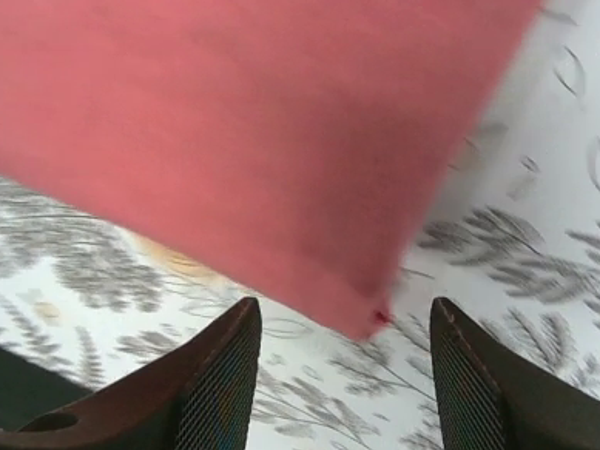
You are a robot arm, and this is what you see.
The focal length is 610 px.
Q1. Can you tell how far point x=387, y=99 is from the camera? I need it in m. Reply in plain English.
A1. The distance from the camera to point x=387, y=99 is 0.147 meters.

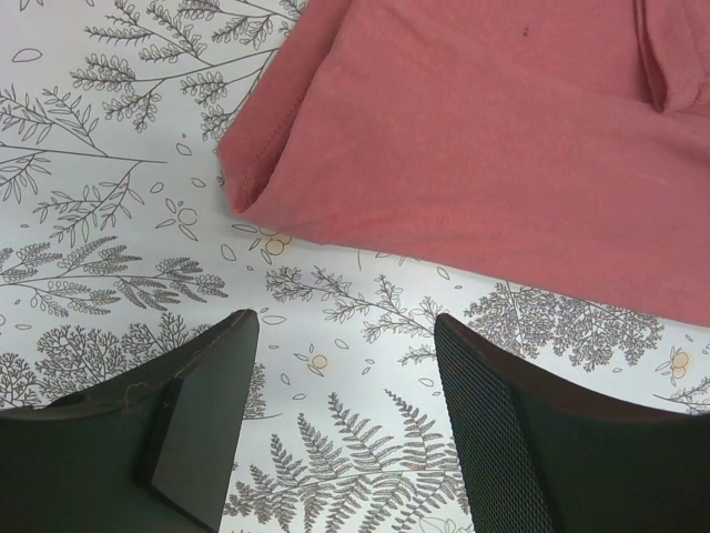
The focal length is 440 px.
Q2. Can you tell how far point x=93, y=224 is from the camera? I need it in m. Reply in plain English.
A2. The distance from the camera to point x=93, y=224 is 0.191 meters.

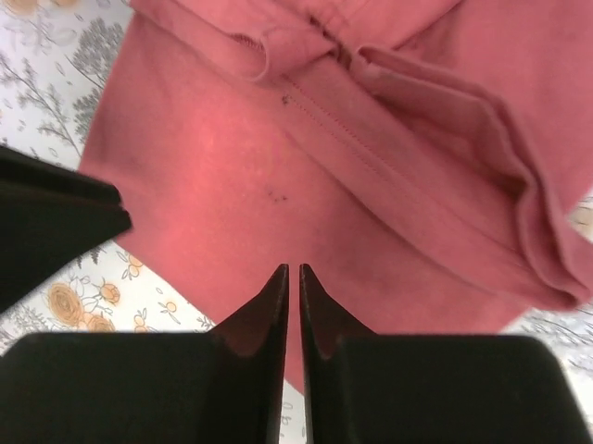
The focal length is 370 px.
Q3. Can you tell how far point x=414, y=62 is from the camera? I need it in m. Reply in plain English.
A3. The distance from the camera to point x=414, y=62 is 0.146 meters.

